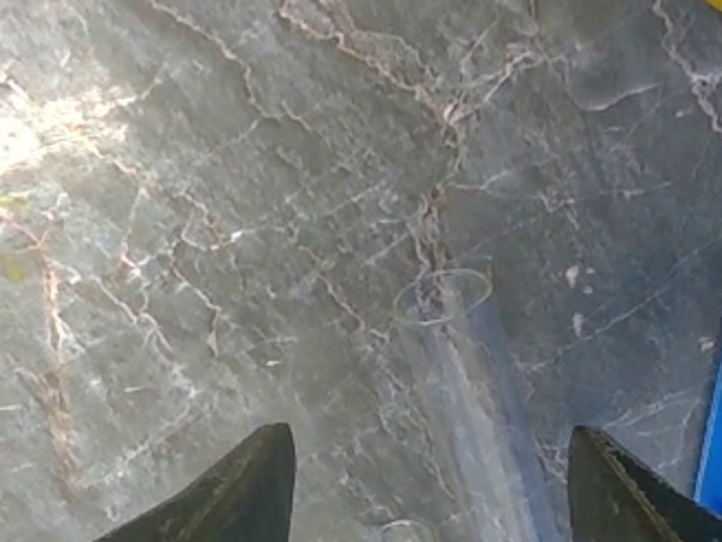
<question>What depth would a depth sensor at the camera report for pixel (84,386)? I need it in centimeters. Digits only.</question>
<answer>16.0</answer>
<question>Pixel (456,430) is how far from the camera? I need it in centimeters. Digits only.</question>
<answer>17.2</answer>
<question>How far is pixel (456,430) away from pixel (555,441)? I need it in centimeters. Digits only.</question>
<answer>2.2</answer>
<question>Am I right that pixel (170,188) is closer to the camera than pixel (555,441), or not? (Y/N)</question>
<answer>Y</answer>
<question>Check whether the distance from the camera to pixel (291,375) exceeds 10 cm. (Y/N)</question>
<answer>Y</answer>
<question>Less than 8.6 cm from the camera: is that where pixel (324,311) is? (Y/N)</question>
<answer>N</answer>
